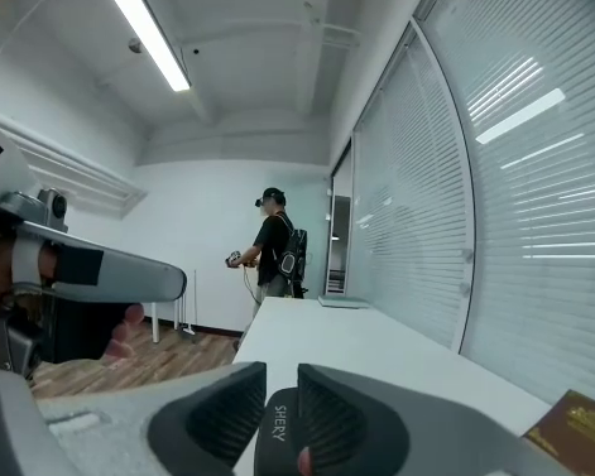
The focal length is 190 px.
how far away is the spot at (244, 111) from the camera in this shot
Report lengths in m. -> 2.889 m.
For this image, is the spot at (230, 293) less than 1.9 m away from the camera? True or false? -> False.
